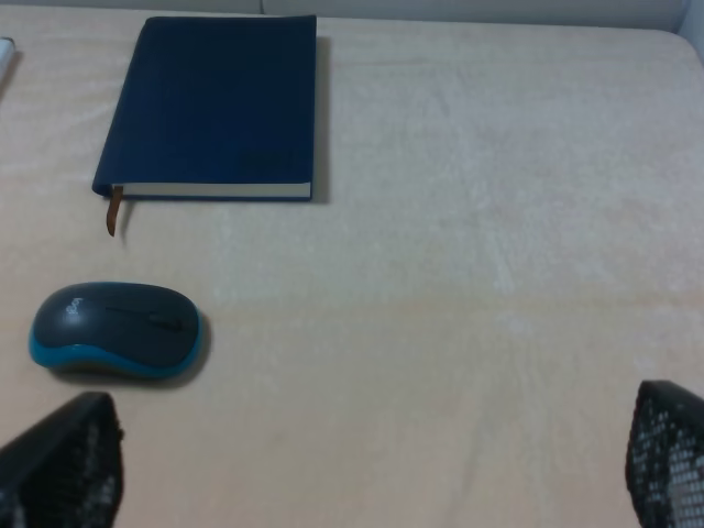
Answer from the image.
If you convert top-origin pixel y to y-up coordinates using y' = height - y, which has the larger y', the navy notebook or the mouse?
the navy notebook
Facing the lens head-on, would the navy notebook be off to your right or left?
right
